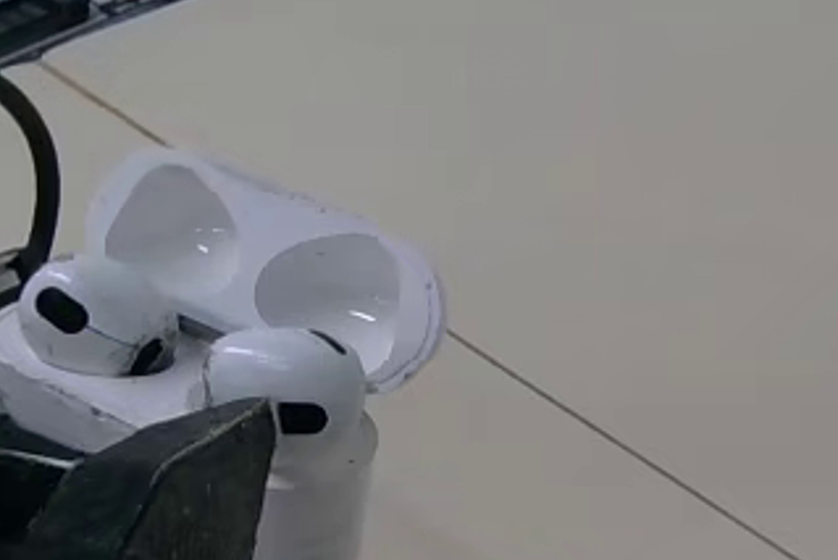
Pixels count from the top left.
A grasp on the earbud @ (93,319) requires a jaw opening of about 21 millimeters.
Looking through the camera, the earbud @ (93,319) is about 134 millimeters away.
